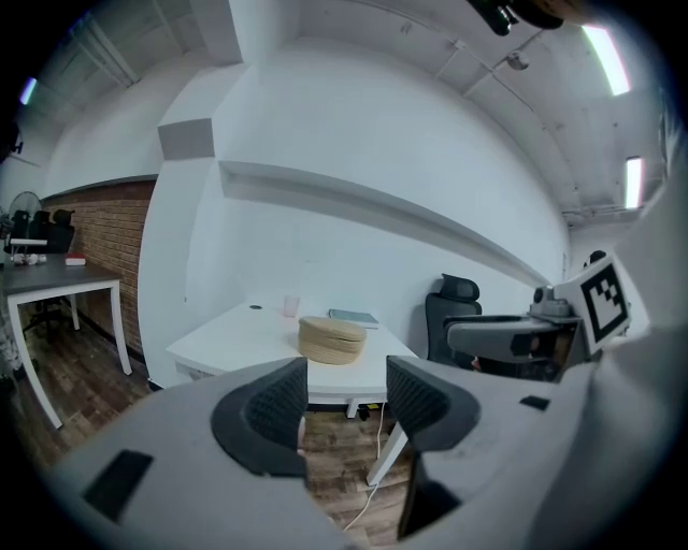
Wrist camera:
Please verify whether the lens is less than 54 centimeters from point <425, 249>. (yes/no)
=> No
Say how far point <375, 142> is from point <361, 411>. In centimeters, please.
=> 178.9
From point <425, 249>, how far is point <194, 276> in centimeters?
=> 136.5
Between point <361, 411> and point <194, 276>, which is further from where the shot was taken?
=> point <361, 411>
